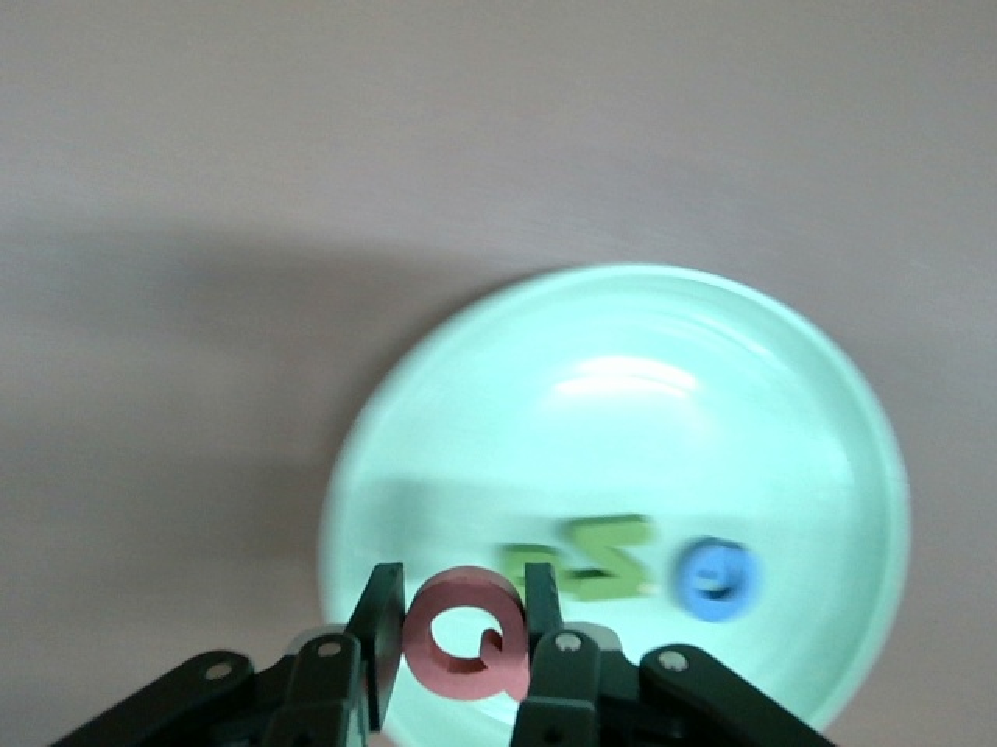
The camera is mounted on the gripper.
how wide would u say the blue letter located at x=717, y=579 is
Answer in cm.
Close to 3.1 centimetres.

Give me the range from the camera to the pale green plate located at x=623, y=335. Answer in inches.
That's 8.1 inches.

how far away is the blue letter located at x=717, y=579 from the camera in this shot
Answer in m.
I'd estimate 0.222 metres.

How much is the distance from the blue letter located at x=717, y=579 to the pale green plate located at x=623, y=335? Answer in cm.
approx 9.9 centimetres

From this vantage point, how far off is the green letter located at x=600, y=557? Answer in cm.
About 21.6 centimetres.

